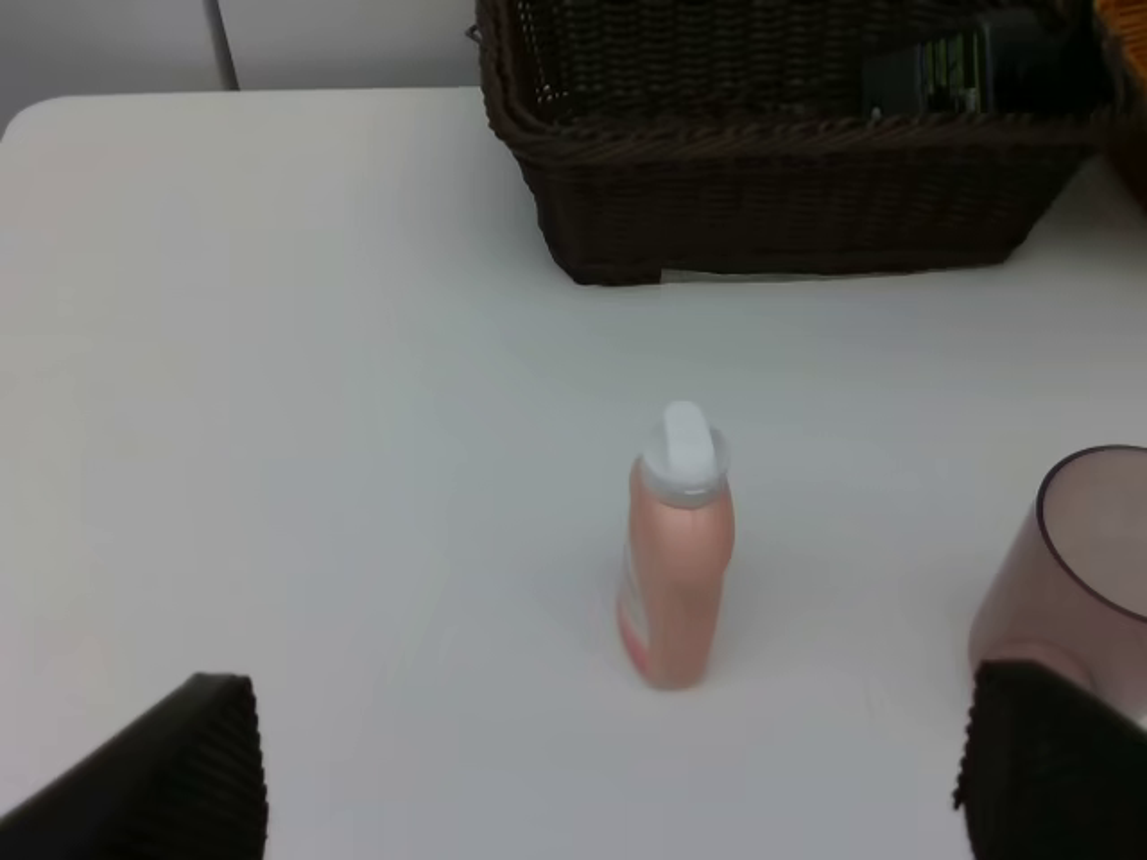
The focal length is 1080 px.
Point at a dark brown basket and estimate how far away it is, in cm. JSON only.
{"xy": [690, 135], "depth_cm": 45.0}
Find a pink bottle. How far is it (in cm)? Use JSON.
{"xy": [678, 550], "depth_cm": 34.0}
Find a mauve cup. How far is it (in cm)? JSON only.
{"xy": [1065, 604], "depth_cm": 33.4}
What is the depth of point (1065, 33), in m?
0.510
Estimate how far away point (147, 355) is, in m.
0.500
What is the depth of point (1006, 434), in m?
0.486
